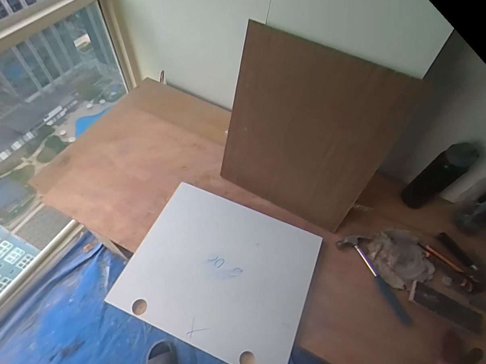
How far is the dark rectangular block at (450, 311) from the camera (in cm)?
72.4
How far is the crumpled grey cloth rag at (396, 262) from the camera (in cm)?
80.1
